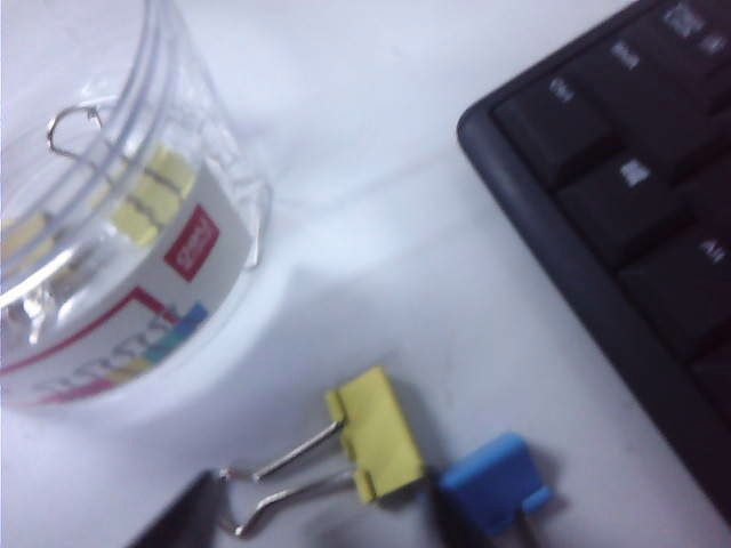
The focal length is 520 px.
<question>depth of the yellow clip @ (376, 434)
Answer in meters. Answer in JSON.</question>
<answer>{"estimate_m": 0.111}</answer>
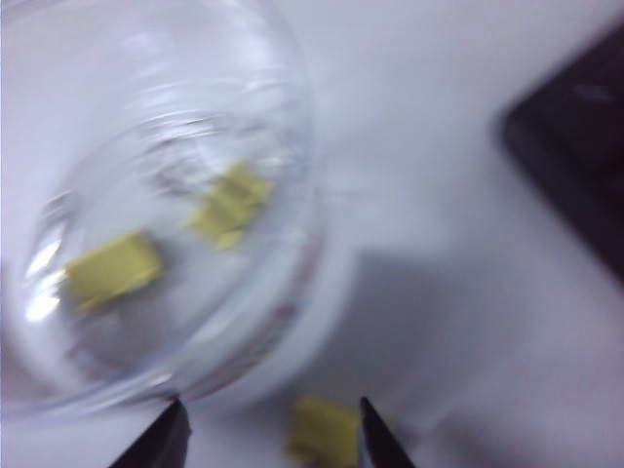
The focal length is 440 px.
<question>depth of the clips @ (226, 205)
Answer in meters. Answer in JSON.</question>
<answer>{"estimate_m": 0.143}</answer>
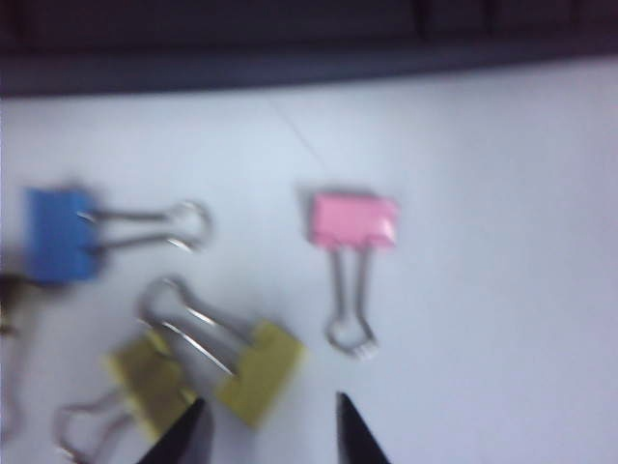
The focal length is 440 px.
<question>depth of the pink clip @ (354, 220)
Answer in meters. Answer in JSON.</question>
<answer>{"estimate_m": 0.135}</answer>
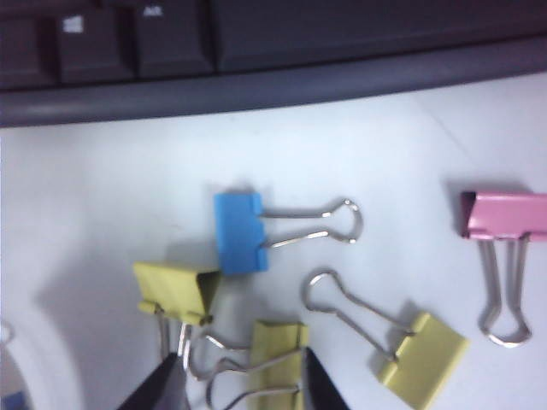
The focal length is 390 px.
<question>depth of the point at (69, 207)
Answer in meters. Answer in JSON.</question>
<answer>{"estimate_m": 0.130}</answer>
